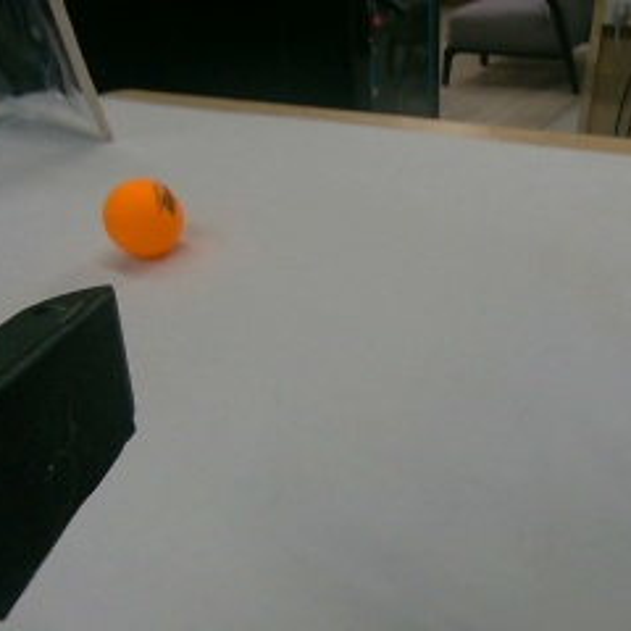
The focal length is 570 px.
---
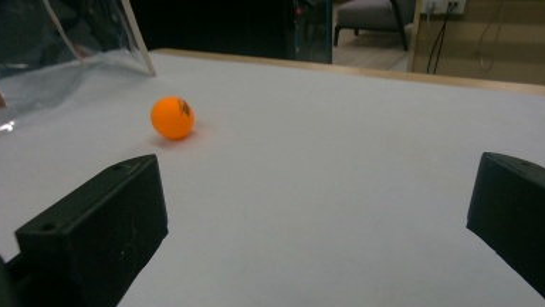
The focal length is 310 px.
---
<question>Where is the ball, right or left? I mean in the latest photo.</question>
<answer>Left</answer>
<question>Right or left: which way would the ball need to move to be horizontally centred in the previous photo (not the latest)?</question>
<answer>Right</answer>
